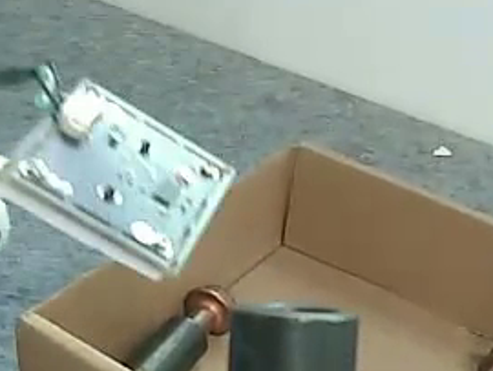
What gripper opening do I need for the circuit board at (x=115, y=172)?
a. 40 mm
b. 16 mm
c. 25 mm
a. 40 mm
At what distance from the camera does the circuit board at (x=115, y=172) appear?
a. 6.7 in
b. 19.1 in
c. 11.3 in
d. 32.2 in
a. 6.7 in
